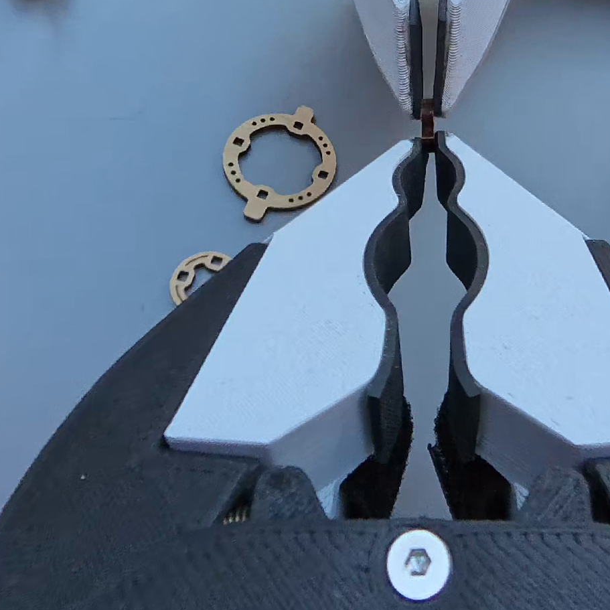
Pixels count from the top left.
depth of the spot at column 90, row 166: 19.9cm
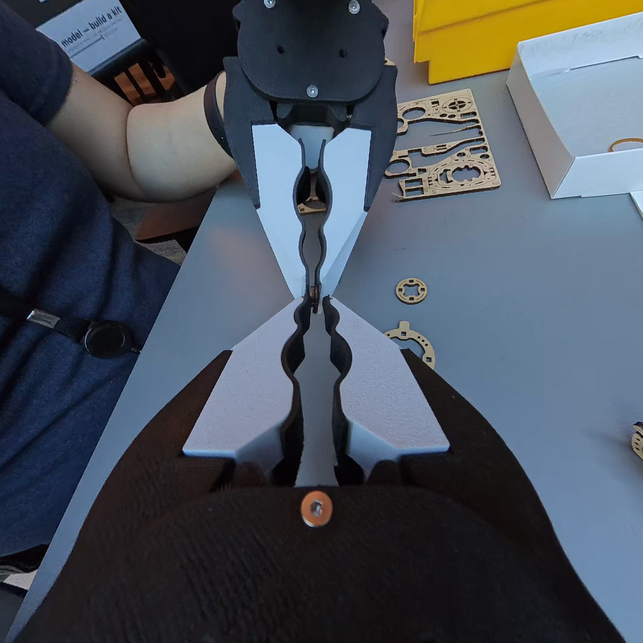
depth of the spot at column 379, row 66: 13.5cm
